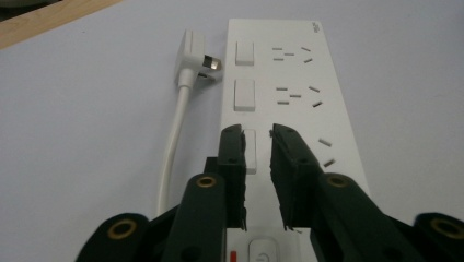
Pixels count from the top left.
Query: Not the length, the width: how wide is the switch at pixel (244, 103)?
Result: 14 mm
